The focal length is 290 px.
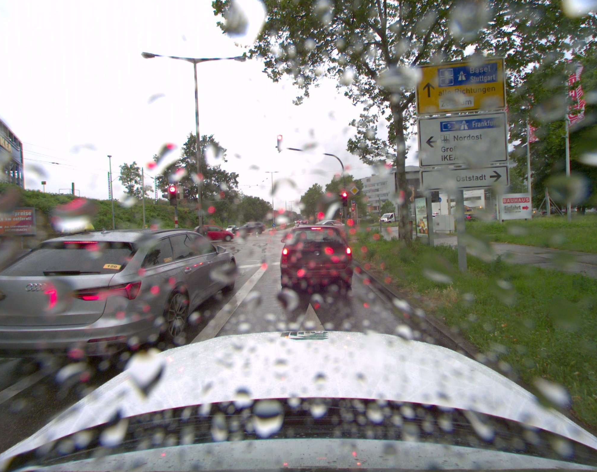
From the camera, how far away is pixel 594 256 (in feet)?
28.7

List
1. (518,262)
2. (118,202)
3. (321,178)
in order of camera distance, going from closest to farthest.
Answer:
(518,262) < (321,178) < (118,202)

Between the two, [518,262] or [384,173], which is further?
[518,262]

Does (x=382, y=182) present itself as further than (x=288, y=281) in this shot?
Yes

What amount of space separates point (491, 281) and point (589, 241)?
8.72 m

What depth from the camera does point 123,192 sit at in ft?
151

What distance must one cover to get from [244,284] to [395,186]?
439 centimetres

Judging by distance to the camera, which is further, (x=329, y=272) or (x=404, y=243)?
(x=404, y=243)

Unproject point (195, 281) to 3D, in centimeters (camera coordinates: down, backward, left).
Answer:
(109, -724, 254)

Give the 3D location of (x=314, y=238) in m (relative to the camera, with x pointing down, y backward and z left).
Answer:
(0.05, -6.25, -0.36)

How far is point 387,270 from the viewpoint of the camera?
7.73 metres

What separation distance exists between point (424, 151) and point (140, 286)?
20.8 ft

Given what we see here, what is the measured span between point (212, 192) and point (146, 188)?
16498 mm

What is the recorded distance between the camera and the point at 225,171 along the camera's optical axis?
63350 millimetres

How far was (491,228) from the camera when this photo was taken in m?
18.5

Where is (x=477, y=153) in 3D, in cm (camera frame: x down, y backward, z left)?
(-188, -655, -412)

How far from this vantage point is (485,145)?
256 inches

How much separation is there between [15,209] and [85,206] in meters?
7.93

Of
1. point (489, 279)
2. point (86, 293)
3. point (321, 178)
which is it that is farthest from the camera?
point (321, 178)

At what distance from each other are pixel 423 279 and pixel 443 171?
252cm

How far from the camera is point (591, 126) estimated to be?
556 centimetres

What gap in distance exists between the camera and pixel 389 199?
23.4 ft

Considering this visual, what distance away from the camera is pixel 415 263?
8.17 m
